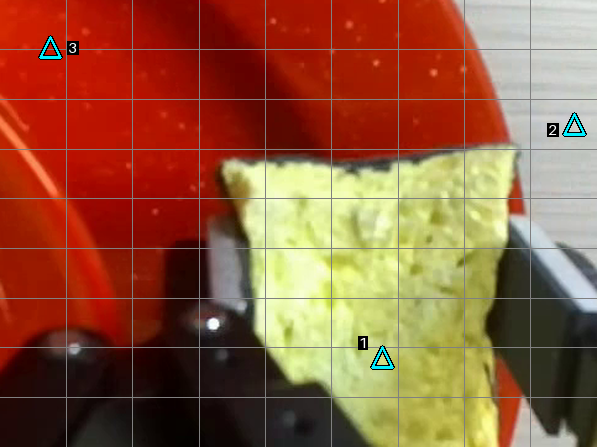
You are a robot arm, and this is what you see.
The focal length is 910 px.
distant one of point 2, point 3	point 2
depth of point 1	158 mm
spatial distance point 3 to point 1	84 mm
